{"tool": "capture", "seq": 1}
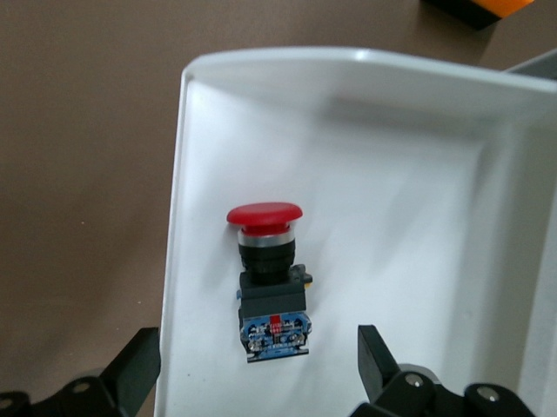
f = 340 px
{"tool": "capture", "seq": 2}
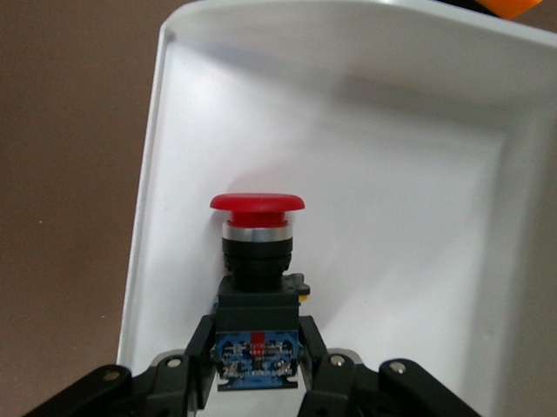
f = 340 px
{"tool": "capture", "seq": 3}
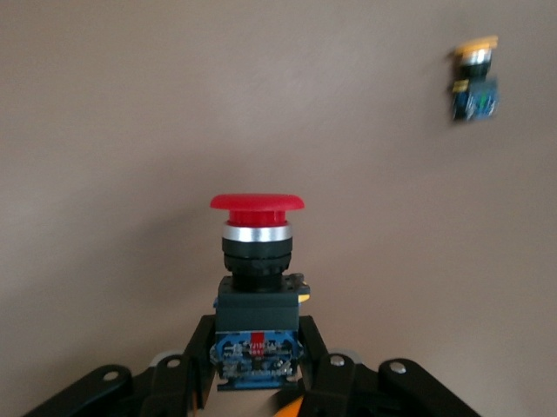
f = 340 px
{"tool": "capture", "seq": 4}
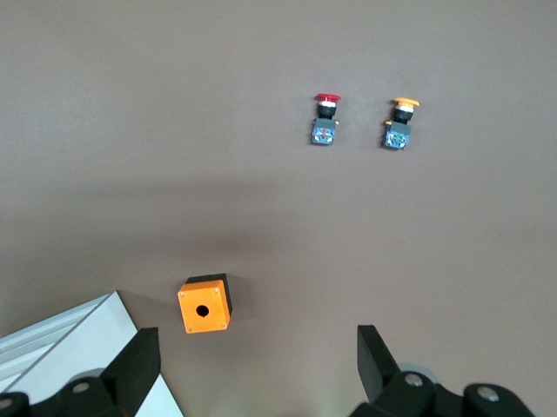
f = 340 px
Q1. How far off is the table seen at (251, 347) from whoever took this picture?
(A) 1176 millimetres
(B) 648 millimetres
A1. (B)

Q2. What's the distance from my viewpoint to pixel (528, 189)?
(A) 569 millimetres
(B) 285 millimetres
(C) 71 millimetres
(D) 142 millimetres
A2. (A)

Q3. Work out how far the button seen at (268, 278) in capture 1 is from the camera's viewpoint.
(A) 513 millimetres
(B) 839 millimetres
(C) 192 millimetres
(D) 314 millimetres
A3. (C)

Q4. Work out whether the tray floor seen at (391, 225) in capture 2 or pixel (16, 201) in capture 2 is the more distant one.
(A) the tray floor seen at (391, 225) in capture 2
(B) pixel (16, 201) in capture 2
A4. (B)

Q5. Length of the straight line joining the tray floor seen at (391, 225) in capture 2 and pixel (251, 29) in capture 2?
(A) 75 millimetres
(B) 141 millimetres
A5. (B)

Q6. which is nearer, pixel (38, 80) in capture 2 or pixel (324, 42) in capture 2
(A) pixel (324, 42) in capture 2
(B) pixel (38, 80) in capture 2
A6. (A)

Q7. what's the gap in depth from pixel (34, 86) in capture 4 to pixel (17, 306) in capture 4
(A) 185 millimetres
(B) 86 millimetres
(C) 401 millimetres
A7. (B)

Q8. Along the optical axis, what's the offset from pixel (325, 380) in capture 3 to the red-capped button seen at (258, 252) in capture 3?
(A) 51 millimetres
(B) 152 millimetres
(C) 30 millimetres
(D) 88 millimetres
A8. (C)

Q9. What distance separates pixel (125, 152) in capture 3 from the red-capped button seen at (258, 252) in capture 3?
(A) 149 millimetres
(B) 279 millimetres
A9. (B)

